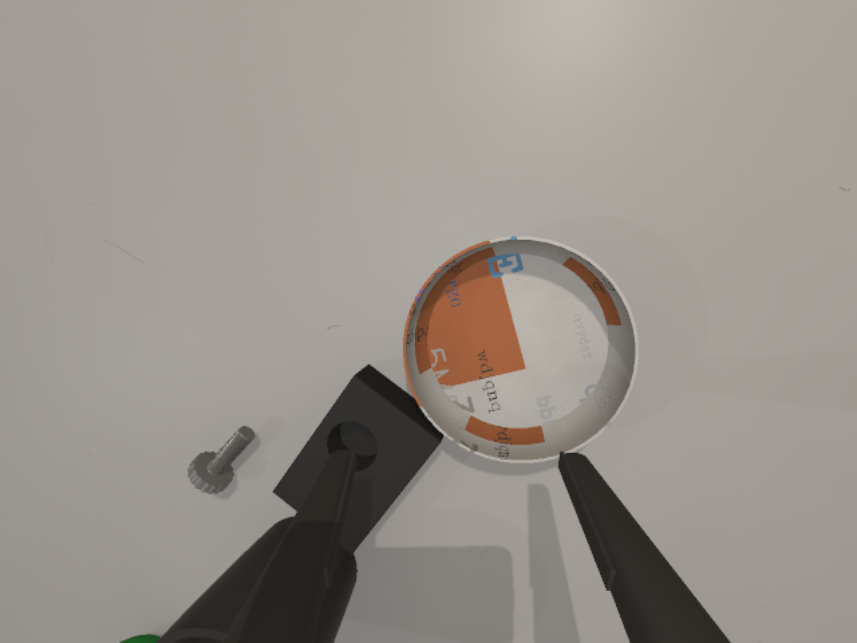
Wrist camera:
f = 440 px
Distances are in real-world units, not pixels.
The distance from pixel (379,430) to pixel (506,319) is 7 cm.
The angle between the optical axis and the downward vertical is 13°.
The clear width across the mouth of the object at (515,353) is 8 cm.
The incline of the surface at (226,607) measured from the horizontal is 89°.
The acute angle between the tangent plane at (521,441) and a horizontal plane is 72°.
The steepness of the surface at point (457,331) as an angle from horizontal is 0°.
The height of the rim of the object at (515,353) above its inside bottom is 2 cm.
